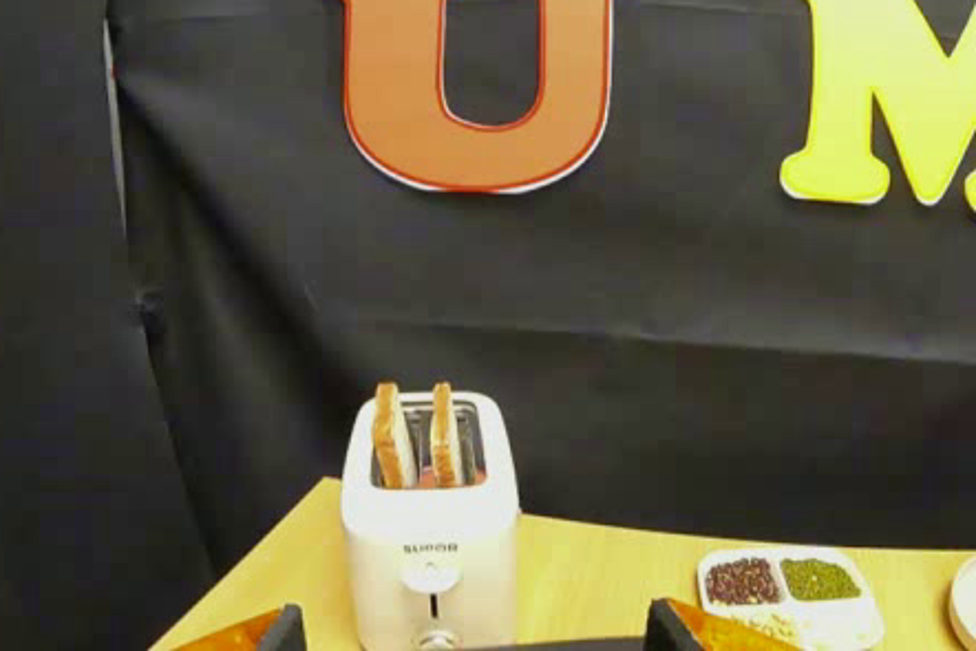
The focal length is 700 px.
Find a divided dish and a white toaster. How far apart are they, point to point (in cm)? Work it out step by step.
Divided dish: at (787, 592), depth ≈ 52.9 cm
White toaster: at (429, 528), depth ≈ 42.7 cm
Offset in the image plane ≈ 31.2 cm
Depth offset = 52.9 - 42.7 = 10.2 cm
Total distance = √(offset in the image plane² + depth offset²) = √(31.2² + 10.2²) = 32.8 cm
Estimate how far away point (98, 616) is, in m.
0.740
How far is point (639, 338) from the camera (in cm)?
70.2
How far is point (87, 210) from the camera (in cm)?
67.9
